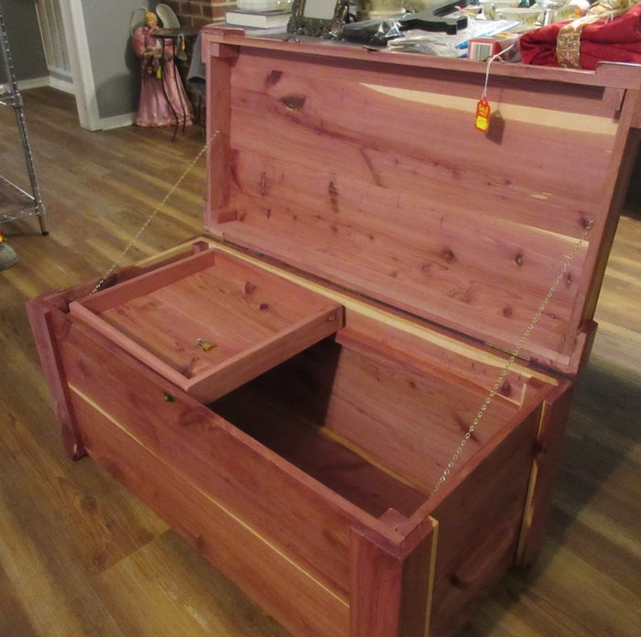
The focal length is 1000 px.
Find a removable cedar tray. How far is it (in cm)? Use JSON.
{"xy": [211, 320], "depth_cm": 210.6}
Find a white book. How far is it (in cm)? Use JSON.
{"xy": [258, 18], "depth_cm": 319.4}
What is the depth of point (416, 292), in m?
2.021
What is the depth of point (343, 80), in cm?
199.9
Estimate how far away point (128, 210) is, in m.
3.315
